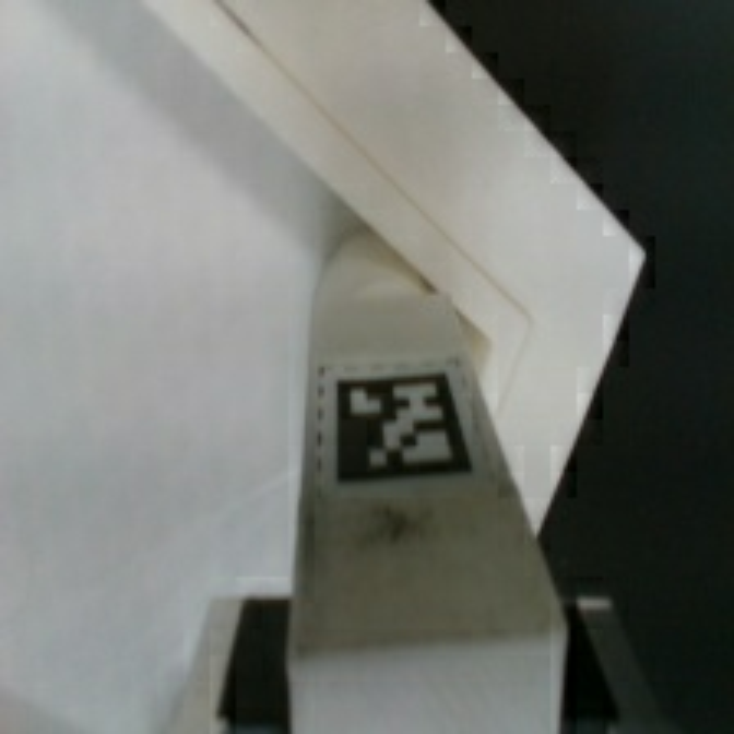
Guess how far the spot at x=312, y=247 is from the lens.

14cm

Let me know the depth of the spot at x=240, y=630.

8cm

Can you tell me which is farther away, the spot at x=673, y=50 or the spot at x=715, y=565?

The spot at x=715, y=565

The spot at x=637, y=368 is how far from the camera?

16cm

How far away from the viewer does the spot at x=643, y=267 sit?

15cm

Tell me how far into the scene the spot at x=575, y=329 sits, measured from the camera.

13cm

